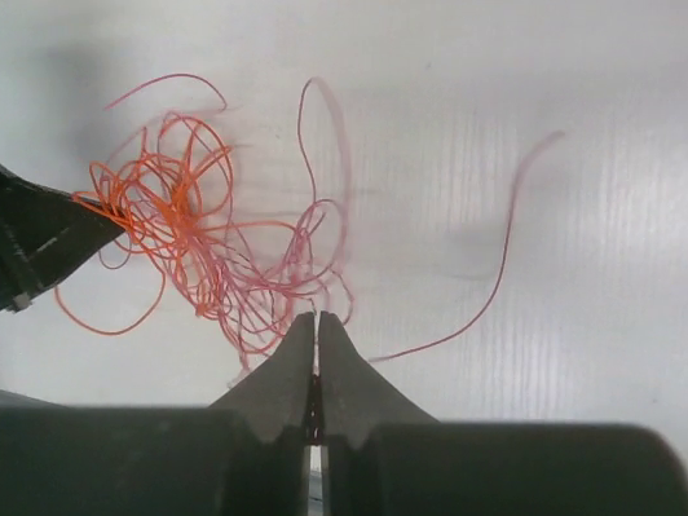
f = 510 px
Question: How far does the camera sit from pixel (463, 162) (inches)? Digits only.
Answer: 10.9

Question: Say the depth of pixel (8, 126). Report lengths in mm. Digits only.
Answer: 393

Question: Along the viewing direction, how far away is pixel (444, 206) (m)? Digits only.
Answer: 0.284

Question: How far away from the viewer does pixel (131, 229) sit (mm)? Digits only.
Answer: 347

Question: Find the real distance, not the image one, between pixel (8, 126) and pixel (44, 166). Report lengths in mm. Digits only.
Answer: 49

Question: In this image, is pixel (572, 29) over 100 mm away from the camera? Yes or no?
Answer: yes

